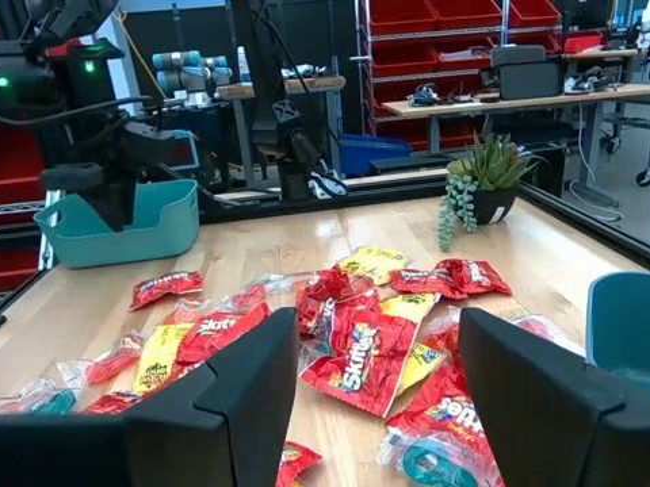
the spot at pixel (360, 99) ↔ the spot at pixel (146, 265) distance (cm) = 268.4
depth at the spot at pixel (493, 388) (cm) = 8.6
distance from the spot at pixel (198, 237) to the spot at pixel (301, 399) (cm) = 42.0
